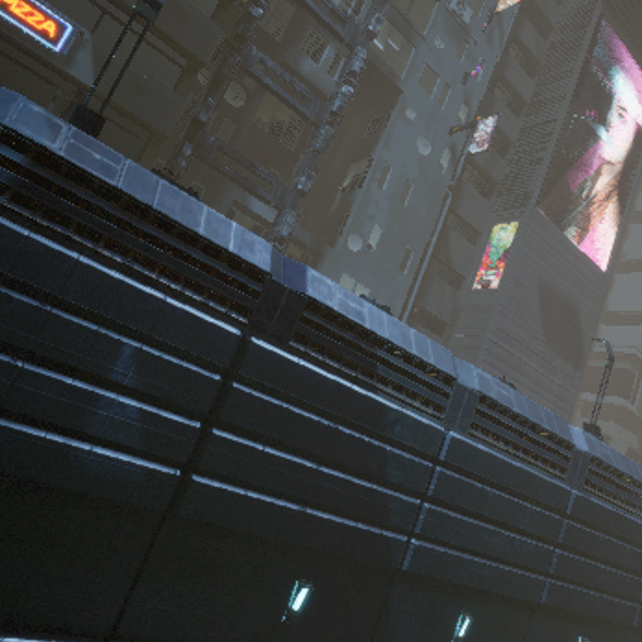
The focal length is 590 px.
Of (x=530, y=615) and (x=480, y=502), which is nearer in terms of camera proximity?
(x=480, y=502)

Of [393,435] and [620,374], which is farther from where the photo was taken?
[620,374]

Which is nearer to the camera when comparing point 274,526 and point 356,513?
point 274,526

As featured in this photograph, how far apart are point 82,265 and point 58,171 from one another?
1.73 metres

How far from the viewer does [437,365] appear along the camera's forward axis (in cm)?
1524

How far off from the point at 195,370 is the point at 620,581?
16968mm

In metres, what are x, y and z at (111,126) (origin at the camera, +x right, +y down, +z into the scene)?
(-6.42, -6.12, 20.43)

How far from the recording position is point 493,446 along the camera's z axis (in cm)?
1617

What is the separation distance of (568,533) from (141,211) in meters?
15.2

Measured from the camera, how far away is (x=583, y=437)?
19154 mm

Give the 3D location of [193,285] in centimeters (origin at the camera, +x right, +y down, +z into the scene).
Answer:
(-237, -65, 1212)

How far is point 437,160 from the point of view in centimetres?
3091

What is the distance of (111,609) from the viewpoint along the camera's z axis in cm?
1096

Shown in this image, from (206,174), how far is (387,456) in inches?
606

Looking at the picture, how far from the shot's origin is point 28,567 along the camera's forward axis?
10.3 metres

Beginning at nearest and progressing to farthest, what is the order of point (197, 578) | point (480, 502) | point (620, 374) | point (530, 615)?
point (197, 578) → point (480, 502) → point (530, 615) → point (620, 374)

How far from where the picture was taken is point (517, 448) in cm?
1703

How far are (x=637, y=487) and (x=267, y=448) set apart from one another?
15.9m

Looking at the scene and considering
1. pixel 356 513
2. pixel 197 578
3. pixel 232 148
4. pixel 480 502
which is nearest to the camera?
pixel 197 578

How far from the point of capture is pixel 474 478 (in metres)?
15.5

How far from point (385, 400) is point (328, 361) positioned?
66.5 inches

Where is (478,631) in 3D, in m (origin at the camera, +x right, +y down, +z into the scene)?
(4.43, 8.70, 15.70)

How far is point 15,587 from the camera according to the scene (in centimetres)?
1025
